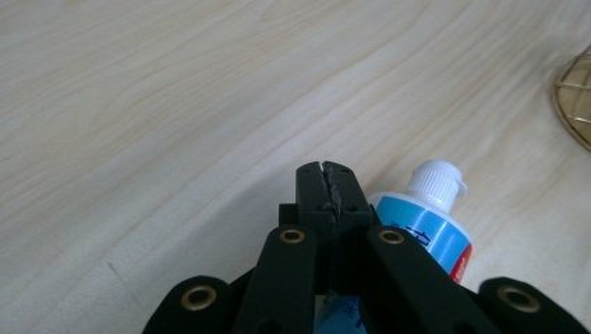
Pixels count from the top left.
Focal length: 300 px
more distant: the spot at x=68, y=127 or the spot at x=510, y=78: the spot at x=510, y=78
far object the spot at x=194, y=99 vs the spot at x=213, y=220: the spot at x=194, y=99
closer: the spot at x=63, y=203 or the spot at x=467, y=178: the spot at x=63, y=203
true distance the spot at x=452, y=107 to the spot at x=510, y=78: 0.046 m
